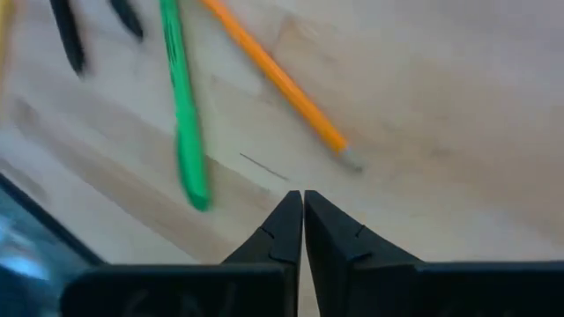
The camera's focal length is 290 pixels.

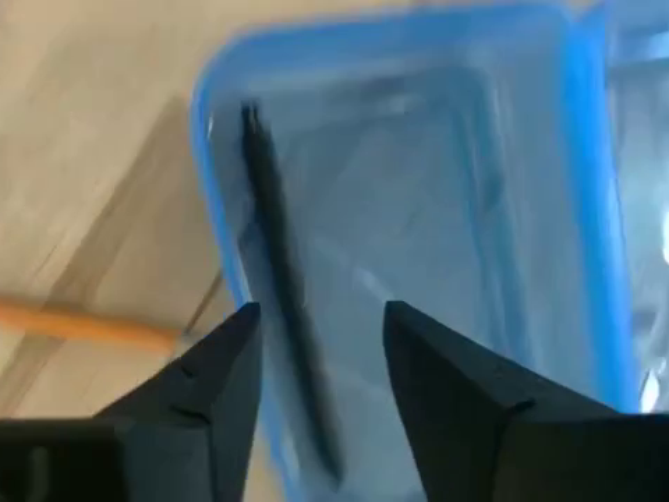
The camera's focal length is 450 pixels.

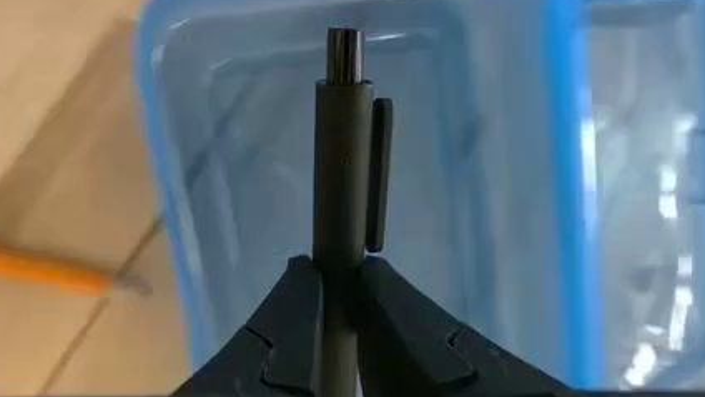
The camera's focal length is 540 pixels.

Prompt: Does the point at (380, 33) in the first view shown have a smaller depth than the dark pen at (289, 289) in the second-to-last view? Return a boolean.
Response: True

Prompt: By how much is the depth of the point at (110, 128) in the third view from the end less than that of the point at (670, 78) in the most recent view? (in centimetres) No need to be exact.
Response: 6cm.

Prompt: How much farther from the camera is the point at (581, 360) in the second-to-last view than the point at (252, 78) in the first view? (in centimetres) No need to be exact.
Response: 8cm.

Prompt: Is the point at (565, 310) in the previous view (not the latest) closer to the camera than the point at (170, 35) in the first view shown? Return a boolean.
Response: False

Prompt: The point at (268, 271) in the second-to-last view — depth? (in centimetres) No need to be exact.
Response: ~16cm.

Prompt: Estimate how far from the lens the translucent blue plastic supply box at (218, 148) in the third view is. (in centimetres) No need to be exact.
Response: ~17cm.

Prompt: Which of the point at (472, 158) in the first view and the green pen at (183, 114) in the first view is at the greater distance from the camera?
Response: The green pen at (183, 114) in the first view.

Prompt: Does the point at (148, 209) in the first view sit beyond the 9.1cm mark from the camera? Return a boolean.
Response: True

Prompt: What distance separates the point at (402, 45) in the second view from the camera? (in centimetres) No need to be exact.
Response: ~18cm.

